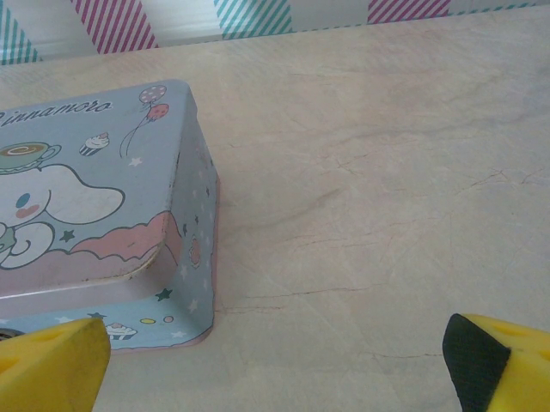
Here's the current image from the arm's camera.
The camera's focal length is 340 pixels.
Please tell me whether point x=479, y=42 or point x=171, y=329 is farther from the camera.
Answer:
Point x=479, y=42 lies farther out.
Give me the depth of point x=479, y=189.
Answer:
8.0 inches, roughly.
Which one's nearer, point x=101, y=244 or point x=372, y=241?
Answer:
It's point x=101, y=244.
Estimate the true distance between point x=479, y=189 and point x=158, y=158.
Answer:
It comes to 7.3 inches.
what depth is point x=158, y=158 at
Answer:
I'd say 5.8 inches.
